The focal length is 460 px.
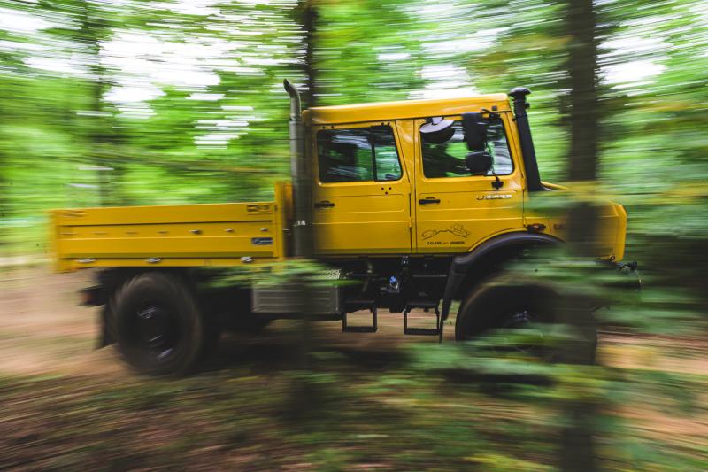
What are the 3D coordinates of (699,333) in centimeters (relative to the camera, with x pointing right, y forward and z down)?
(101, 135, 28)

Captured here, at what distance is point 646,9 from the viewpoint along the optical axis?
4.99 ft

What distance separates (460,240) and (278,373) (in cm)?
218

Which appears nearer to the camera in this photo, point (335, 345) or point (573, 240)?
point (573, 240)

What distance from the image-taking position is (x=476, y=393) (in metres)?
2.41

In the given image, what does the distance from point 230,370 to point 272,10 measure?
3341mm

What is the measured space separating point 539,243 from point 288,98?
240 cm

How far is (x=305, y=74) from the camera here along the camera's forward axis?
3203 millimetres

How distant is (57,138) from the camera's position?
3.38 metres

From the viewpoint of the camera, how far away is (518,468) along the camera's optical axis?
238 cm

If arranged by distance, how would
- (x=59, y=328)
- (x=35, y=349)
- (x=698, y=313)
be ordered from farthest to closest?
(x=59, y=328), (x=35, y=349), (x=698, y=313)

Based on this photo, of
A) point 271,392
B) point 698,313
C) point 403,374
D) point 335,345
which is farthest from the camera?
point 335,345

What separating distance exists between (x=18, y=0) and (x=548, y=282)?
15.7 feet

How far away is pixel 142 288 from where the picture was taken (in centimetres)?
453

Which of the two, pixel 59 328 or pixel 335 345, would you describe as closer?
pixel 335 345

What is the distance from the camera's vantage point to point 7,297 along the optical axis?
9.34 m

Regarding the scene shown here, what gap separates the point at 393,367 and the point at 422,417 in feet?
3.95

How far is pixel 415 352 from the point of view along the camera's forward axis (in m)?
1.92

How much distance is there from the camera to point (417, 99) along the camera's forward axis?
4.31 meters

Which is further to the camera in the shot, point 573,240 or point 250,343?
point 250,343

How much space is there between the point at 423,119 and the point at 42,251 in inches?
151

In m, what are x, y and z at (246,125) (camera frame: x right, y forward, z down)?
(-0.77, 3.35, -0.80)

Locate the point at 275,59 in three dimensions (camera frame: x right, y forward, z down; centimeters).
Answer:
(-54, 323, -122)
